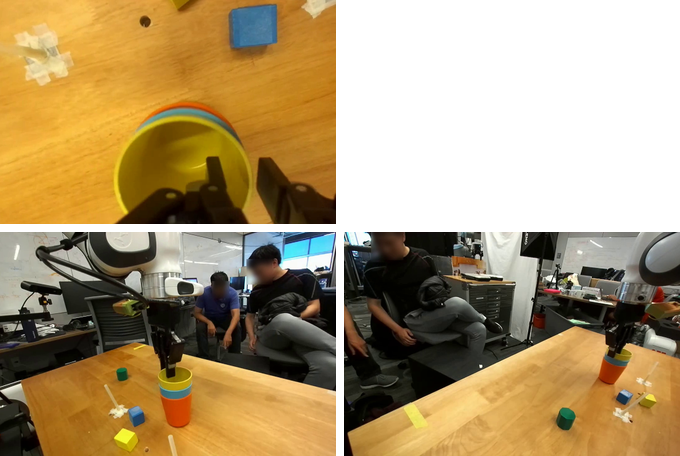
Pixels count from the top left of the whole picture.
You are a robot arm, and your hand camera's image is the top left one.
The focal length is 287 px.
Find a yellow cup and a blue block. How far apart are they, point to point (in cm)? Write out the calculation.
Yellow cup: at (161, 156), depth ≈ 24.7 cm
Blue block: at (254, 27), depth ≈ 22.6 cm
Gap in the image plane ≈ 12.7 cm
Depth gap = 24.7 - 22.6 = 2.1 cm
Distance = √(gap in the image plane² + depth gap²) = √(12.7² + 2.1²) = 12.9 cm
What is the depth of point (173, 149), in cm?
24.8
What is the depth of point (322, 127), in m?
0.277
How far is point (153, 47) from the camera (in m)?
0.261
